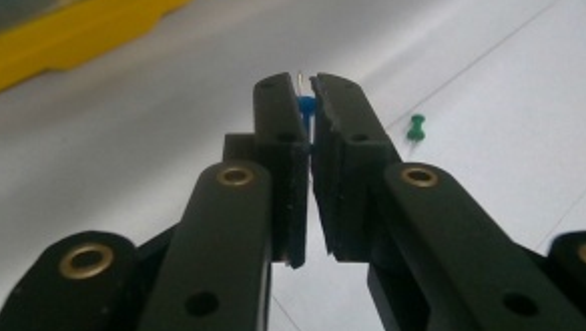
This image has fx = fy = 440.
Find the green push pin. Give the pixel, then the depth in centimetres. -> x=418, y=127, 23.3 cm
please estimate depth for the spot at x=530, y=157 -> 24.5 cm from the camera.
